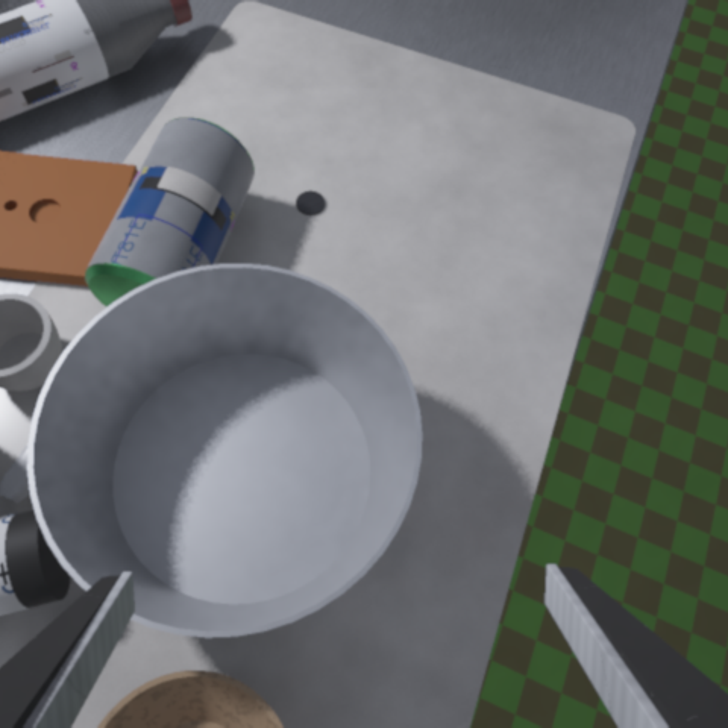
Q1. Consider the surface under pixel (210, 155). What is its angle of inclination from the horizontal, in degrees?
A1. 27°

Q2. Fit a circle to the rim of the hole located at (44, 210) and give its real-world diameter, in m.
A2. 0.02m

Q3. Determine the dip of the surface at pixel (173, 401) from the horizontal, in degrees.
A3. 0°

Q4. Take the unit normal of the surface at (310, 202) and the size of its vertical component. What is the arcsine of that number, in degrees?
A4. 90°

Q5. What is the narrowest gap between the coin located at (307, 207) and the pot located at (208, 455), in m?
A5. 0.11m

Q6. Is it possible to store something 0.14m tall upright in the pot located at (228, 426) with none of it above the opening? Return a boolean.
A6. false

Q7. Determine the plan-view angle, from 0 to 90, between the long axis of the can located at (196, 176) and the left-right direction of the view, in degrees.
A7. 75°

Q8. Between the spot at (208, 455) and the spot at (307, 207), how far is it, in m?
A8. 0.19m

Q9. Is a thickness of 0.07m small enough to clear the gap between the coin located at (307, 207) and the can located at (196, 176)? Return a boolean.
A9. false

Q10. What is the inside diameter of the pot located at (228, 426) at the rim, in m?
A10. 0.18m

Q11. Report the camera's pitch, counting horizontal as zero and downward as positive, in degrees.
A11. 65°

